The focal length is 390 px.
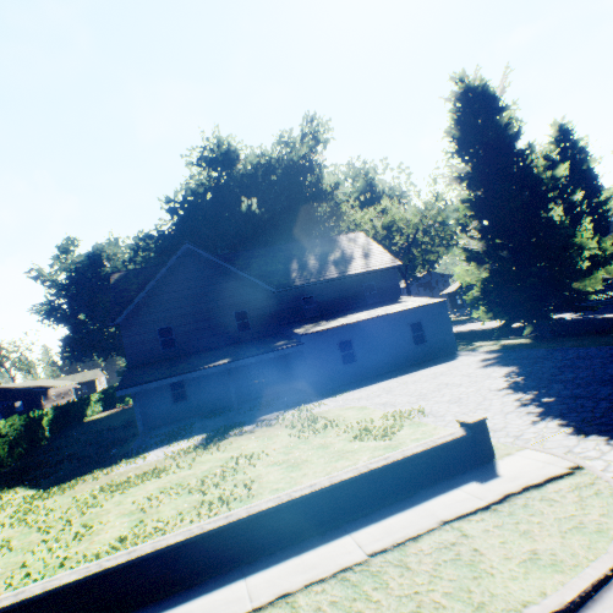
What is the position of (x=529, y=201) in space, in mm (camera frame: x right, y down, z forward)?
(11967, -5663, 21039)

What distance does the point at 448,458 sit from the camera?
7.80 metres

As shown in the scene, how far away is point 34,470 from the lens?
19.2 metres

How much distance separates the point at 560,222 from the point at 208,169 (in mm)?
36441

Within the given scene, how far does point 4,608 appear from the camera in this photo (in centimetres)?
555

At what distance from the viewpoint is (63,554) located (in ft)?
28.5

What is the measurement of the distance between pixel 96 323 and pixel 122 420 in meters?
42.6

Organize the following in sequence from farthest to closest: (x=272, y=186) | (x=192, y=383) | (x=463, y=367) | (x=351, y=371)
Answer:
(x=272, y=186) → (x=192, y=383) → (x=351, y=371) → (x=463, y=367)

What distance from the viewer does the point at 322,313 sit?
2868 centimetres

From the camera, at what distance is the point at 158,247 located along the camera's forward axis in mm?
39778

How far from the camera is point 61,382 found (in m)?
78.1

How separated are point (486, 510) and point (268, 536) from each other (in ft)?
11.8

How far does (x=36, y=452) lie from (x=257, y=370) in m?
15.5

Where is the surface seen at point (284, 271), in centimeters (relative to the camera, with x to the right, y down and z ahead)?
(-170, -271, 2991)

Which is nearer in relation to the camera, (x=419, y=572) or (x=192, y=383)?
(x=419, y=572)

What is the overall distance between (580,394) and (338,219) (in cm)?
2814

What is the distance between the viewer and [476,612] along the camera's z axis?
14.1ft

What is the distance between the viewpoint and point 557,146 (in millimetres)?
58207

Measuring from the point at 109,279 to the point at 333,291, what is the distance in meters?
46.7

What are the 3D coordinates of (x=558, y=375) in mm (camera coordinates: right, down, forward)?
(8834, 2402, 13687)

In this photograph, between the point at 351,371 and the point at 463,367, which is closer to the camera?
the point at 463,367

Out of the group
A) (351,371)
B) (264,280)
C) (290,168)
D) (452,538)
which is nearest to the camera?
(452,538)

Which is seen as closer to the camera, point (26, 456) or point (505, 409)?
point (505, 409)
